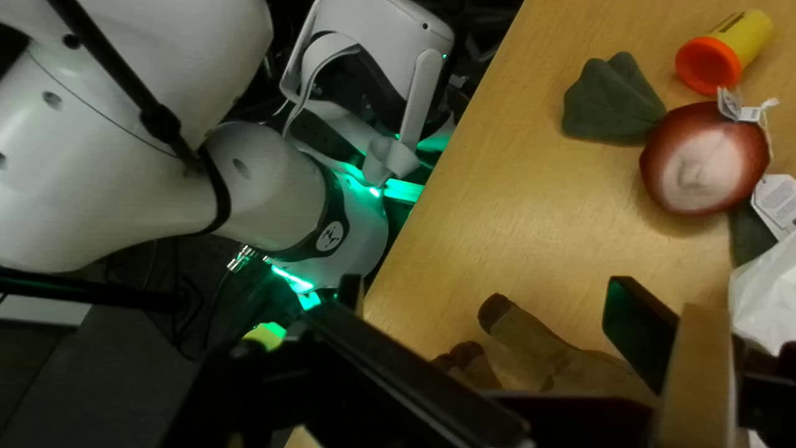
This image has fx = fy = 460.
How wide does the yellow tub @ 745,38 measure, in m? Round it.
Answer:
0.04 m
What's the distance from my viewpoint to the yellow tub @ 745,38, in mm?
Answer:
355 mm
